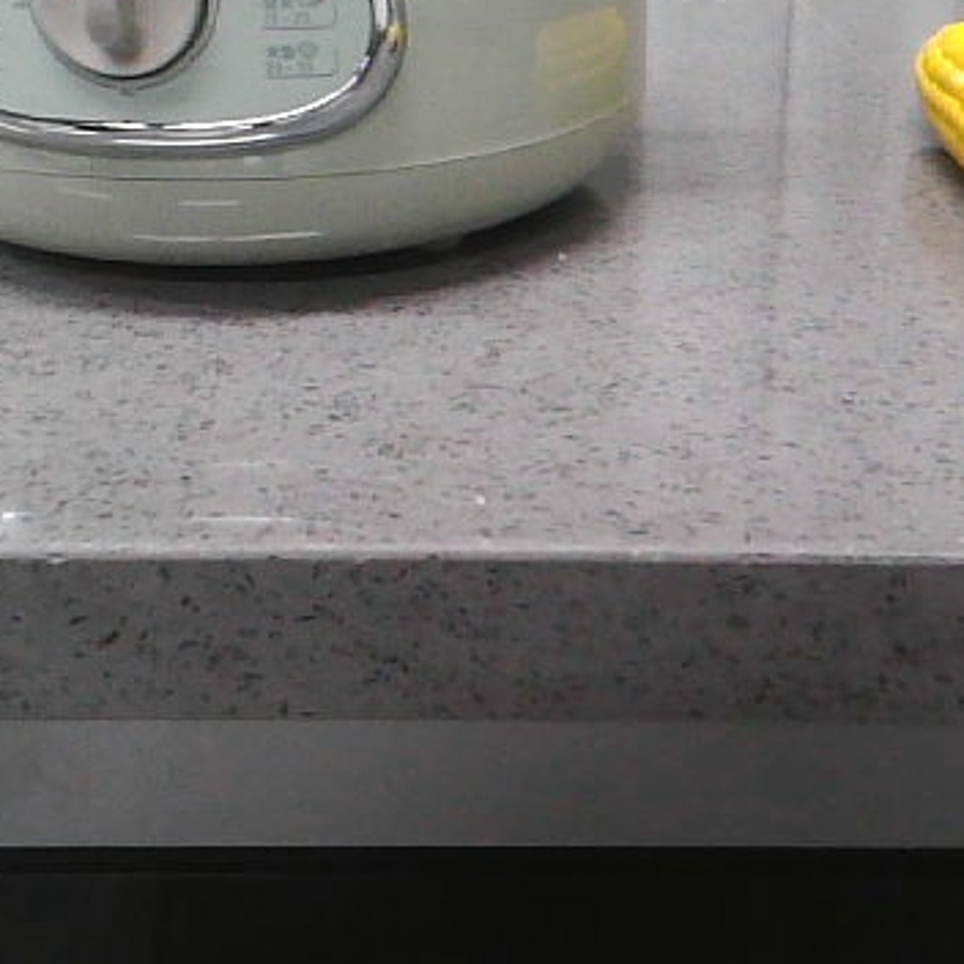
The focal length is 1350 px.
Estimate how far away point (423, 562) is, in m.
0.253
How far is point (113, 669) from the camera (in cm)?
26.2
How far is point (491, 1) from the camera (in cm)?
34.0
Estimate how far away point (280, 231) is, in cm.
34.1
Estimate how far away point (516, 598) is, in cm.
25.5
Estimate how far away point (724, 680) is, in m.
0.262
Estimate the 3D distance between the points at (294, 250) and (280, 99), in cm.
4.4
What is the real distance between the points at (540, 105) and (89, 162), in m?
0.117
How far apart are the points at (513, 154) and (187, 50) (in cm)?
9.1
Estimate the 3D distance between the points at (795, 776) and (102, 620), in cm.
15.2
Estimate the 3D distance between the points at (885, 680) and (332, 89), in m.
0.181
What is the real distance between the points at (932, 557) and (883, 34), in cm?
66.8
